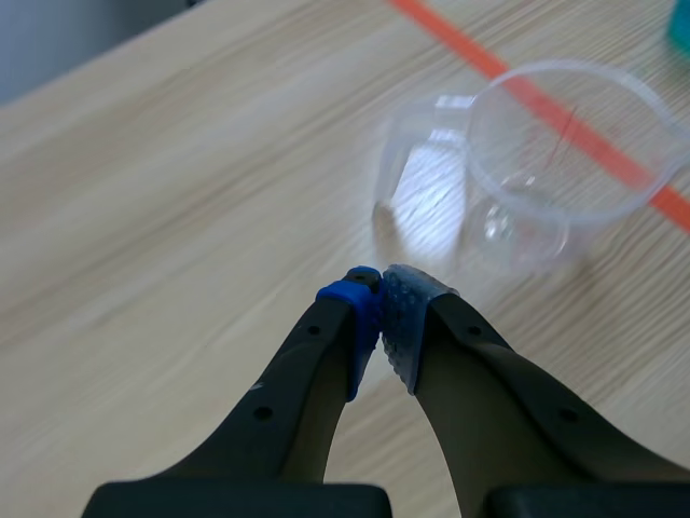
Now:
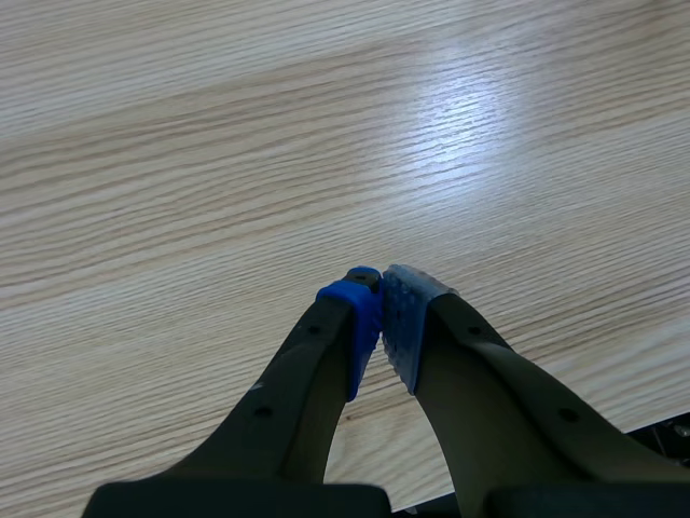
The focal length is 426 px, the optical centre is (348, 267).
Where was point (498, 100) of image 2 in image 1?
hidden
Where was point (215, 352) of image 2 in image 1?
out of view
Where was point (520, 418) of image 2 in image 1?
on the gripper
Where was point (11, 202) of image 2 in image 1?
out of view
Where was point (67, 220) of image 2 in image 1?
out of view
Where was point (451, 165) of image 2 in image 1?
hidden
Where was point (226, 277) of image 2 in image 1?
out of view
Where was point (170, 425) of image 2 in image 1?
out of view
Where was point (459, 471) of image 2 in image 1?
on the gripper
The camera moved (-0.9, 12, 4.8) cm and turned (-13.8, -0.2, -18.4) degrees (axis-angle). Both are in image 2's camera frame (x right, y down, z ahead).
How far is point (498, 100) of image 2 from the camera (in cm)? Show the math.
Match in image 1: hidden, so can't triangulate
Estimated depth ≈ 19.5 cm
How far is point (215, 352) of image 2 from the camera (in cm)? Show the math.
Match in image 1: out of view, so can't triangulate
Estimated depth ≈ 17.3 cm
